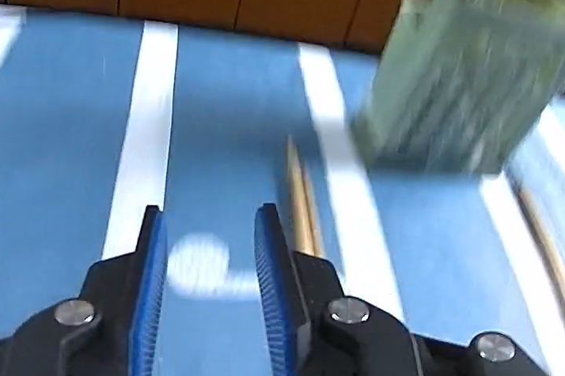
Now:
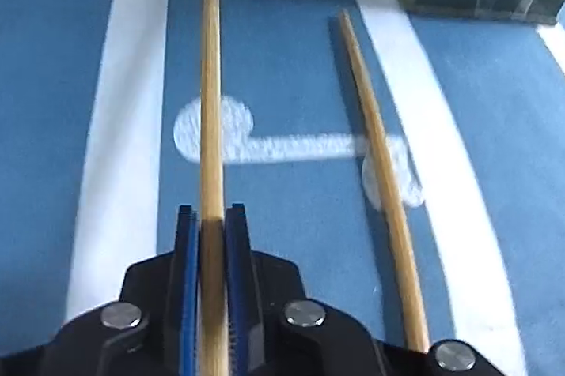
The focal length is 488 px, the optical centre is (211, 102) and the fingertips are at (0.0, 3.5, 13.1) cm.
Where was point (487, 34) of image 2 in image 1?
[433, 190]
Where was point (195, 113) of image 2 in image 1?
[184, 251]
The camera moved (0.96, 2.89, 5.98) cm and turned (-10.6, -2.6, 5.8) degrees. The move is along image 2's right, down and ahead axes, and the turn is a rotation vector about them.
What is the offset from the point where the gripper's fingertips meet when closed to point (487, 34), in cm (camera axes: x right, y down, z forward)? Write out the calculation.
Match in image 1: (433, 190)
Lens distortion: too large to triangulate
Estimated depth ≈ 25.9 cm
Right of the camera ≈ 16.7 cm
Down from the camera ≈ -4.2 cm
Offset = (right, down, depth) - fingertips = (16.7, -4.2, 25.9) - (0.0, 3.5, 13.1) = (16.7, -7.7, 12.8) cm
If I closed now, would that point be between the fingertips? no
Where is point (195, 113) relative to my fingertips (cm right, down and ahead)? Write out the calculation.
Match in image 1: (184, 251)
Lens distortion: too large to triangulate
Estimated depth ≈ 20.4 cm
Right of the camera = (x - centre x) × depth / focal length = (195 - 211) × 20.4 / 488 = -0.7 cm
Down from the camera = (y - centre y) × depth / focal length = (113 - 102) × 20.4 / 488 = 0.5 cm
Offset = (right, down, depth) - fingertips = (-0.7, 0.5, 20.4) - (0.0, 3.5, 13.1) = (-0.7, -3.0, 7.3) cm
If I closed now, would that point be between the fingertips? no
